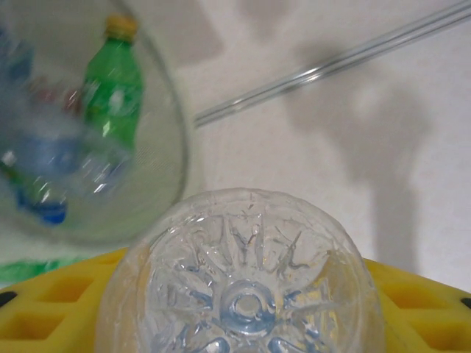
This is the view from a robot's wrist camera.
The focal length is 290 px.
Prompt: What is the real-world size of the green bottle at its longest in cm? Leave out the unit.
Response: 12.4

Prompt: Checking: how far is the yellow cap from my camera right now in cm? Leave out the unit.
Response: 29.2

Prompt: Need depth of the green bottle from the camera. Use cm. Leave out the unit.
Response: 29.3

